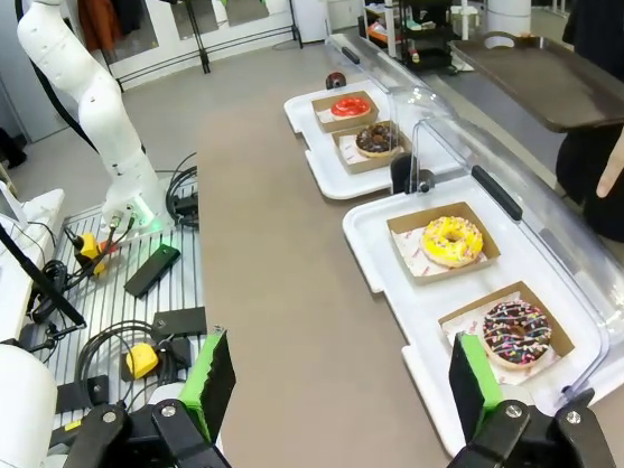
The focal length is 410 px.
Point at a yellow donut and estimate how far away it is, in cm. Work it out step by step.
Position in the image: (450, 239)
Edges: (421, 241), (482, 241)
Span in pixels = 482 − 421 = 61 px
Physical span ≈ 9.5 cm
Distance from the camera = focal length × physical span ÷ span in pixels = 410 × 9.5 ÷ 61 = 63.9 cm
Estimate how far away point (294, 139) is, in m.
0.939
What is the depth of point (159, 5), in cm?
348.1
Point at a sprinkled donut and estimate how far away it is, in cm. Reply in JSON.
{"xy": [515, 328], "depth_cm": 47.4}
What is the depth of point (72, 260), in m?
0.952
